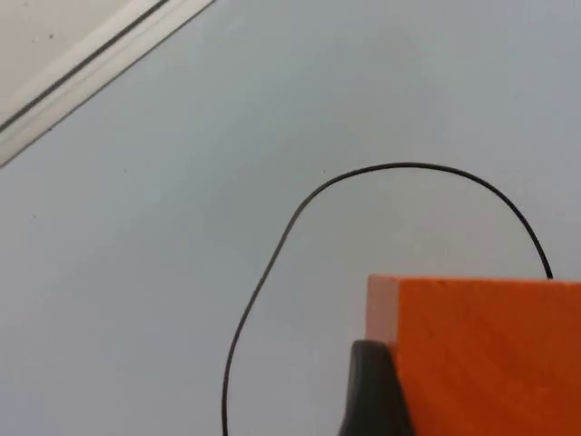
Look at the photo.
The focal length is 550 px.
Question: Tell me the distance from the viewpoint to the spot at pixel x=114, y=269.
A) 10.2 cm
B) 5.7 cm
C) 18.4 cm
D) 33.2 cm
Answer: C

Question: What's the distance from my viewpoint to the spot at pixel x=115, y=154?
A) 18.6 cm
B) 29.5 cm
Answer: A

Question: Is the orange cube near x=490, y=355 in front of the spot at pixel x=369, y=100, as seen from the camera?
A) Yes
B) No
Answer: A

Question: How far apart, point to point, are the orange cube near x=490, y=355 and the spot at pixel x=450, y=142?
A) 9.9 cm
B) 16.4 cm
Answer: A

